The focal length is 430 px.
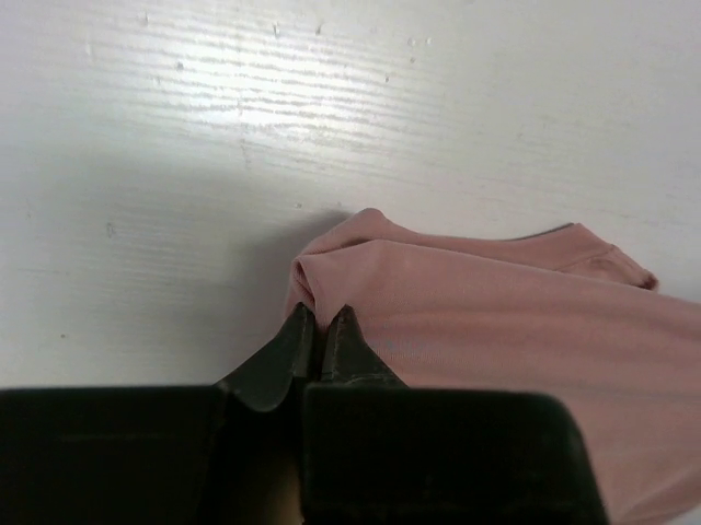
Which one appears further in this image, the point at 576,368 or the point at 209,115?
the point at 576,368

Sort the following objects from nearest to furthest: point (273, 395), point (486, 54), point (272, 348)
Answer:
point (273, 395), point (272, 348), point (486, 54)

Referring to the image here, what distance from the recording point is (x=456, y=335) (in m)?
0.202

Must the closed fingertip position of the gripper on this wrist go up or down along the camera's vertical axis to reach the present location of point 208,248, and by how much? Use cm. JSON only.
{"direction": "up", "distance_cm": 2.5}

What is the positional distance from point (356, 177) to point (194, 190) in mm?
71

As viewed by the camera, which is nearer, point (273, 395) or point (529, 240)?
point (273, 395)

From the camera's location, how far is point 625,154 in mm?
228

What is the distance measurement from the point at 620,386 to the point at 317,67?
0.236 meters

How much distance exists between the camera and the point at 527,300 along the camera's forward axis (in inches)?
8.06

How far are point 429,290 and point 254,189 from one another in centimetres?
8.8

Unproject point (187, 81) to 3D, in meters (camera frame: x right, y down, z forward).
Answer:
(-0.061, -0.074, 0.170)

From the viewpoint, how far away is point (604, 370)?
234mm

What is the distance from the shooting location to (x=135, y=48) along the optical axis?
0.163 metres

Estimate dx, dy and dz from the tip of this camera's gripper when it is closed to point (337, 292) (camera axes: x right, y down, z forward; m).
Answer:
(0.004, -0.007, 0.010)

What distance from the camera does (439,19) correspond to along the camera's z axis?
0.187 m

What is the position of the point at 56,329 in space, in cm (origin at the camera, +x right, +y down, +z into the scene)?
(-12.2, 2.7, 18.2)

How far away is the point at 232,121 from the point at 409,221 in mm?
92

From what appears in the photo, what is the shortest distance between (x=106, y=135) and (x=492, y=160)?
0.172 metres

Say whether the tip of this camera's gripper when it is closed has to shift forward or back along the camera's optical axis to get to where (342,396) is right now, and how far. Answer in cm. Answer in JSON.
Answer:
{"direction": "back", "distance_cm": 11.5}

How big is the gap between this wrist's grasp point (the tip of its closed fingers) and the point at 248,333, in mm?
68

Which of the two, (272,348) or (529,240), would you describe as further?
(529,240)

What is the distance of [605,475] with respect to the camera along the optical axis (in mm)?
263

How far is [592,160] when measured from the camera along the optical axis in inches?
8.81

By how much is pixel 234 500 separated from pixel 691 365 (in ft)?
0.964

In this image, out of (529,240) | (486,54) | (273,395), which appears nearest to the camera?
(273,395)

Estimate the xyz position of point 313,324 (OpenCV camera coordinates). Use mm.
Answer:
(-8, 16, 122)

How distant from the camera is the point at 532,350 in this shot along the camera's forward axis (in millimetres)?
217
